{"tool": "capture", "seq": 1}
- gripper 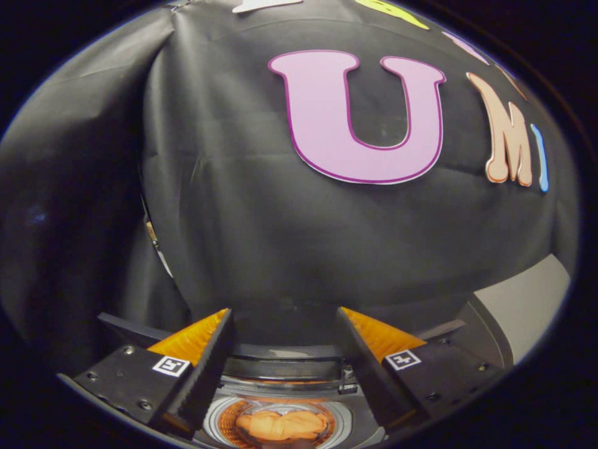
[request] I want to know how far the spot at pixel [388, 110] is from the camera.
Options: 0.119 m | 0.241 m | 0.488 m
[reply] 0.241 m
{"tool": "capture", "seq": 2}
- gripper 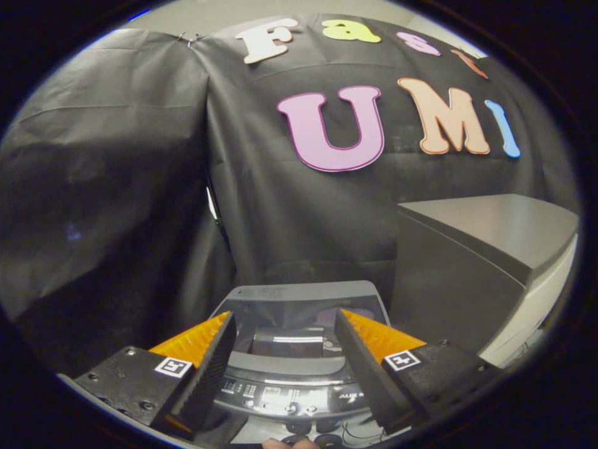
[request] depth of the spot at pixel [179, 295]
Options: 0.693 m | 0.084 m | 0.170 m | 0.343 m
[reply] 0.343 m
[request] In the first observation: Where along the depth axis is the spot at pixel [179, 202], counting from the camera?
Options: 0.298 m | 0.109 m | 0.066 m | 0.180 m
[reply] 0.298 m
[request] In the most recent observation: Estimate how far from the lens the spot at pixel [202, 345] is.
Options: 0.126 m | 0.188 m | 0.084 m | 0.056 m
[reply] 0.084 m
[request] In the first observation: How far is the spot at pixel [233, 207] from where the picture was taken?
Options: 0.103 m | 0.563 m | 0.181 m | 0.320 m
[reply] 0.320 m
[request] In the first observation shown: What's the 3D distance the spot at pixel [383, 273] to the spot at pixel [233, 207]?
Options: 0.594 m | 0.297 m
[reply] 0.297 m
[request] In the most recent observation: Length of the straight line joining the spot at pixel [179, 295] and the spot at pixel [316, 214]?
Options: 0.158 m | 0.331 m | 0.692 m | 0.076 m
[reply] 0.331 m
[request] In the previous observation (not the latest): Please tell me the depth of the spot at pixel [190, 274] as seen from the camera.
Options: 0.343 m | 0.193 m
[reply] 0.343 m
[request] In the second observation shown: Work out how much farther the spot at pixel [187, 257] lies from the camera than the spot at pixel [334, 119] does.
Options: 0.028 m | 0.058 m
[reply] 0.058 m
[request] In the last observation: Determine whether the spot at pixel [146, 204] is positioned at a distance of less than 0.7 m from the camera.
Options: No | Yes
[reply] Yes
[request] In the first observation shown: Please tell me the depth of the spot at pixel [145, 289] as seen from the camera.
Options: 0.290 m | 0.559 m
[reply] 0.290 m
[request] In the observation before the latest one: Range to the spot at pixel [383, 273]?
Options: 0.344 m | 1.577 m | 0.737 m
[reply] 0.344 m
